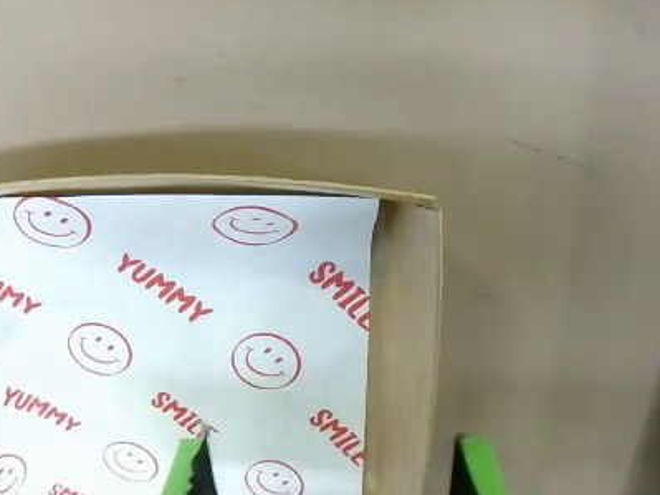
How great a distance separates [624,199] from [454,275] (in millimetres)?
45

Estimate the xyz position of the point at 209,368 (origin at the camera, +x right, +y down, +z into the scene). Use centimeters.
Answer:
(-3.2, 3.2, 15.4)

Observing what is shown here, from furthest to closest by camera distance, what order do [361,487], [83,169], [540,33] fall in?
[361,487]
[83,169]
[540,33]

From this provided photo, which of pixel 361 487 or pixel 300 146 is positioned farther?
pixel 361 487

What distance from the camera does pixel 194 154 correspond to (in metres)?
0.134

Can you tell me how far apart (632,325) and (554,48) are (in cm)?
7.2

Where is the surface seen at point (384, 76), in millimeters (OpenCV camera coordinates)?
(12, -36, 124)

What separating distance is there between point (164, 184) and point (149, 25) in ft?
0.122

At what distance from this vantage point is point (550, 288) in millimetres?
138

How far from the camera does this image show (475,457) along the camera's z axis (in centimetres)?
12.4

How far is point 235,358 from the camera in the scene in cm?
15.3

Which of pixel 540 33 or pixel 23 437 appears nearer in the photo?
pixel 540 33

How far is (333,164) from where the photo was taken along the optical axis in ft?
0.432

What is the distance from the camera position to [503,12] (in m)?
0.116

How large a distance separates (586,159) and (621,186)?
11mm

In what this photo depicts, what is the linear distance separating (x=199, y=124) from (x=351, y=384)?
7.6 cm

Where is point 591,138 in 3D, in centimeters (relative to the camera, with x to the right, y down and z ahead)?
(5.8, -2.5, 12.4)

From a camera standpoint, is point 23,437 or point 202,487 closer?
point 202,487

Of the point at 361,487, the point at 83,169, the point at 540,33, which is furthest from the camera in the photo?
the point at 361,487

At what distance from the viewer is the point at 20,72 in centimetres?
12.9

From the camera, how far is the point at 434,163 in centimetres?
13.0

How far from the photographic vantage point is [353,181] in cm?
13.3

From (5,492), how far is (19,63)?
12.6cm
